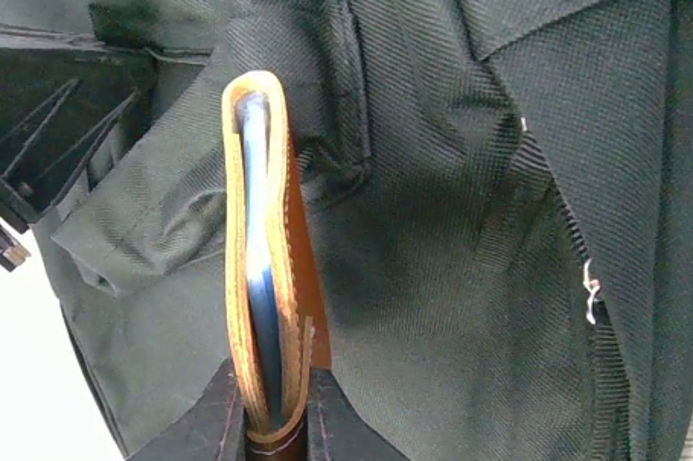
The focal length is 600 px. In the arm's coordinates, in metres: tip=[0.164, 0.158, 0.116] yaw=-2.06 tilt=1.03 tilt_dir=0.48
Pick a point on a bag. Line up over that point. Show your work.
Bag: pixel (498, 99)
Going straight down, the gripper lands at: (437, 328)
Error right in the picture ≈ 0.016 m
Error up in the picture ≈ 0.066 m
Picture right, in the arm's axes = (cos(yaw), sin(yaw)) = (cos(-2.06), sin(-2.06)) = (-0.470, -0.883)
Picture up, in the arm's axes = (-sin(yaw), cos(yaw)) = (0.883, -0.470)
Move = error right × picture right + error up × picture up = 0.016 × (-0.470, -0.883) + 0.066 × (0.883, -0.470) = (0.051, -0.045) m
Target = tip + move = (0.164, 0.158) + (0.051, -0.045) = (0.215, 0.113) m
Length of the move = √(0.051² + (-0.045)²) = 0.068 m
Lined up before moving (within 0.02 m)? 0.068 ≥ 0.02, so no
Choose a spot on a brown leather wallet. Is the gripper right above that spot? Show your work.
Brown leather wallet: pixel (276, 449)
Going straight down, the gripper lands at: (437, 328)
Error right in the picture ≈ 0.027 m, ignoring height (the point only appears left of the landing spot because of the viewpoint)
Error up in the picture ≈ 0.002 m
Picture right, in the arm's axes = (cos(yaw), sin(yaw)) = (cos(-2.06), sin(-2.06)) = (-0.470, -0.883)
Picture up, in the arm's axes = (-sin(yaw), cos(yaw)) = (0.883, -0.470)
Move = error right × picture right + error up × picture up = 0.027 × (-0.470, -0.883) + 0.002 × (0.883, -0.470) = (-0.011, -0.025) m
Target = tip + move = (0.164, 0.158) + (-0.011, -0.025) = (0.153, 0.133) m
Length of the move = √((-0.011)² + (-0.025)²) = 0.027 m
Lined up (within 0.02 m)? 0.027 ≥ 0.02, so no
